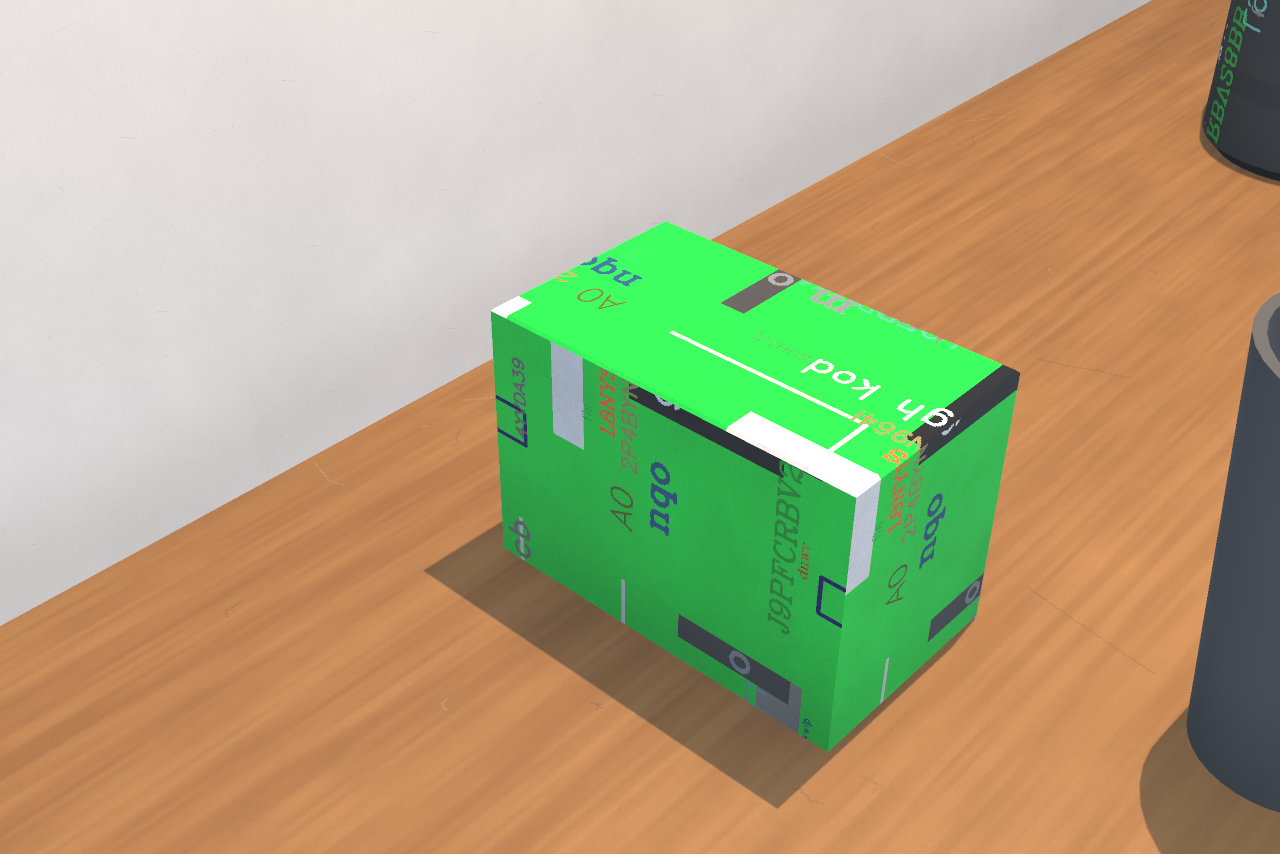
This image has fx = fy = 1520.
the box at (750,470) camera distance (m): 0.347
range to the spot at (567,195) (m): 0.565
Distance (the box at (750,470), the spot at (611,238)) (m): 0.265
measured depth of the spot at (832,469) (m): 0.334
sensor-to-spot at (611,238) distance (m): 0.595
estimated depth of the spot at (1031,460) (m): 0.473
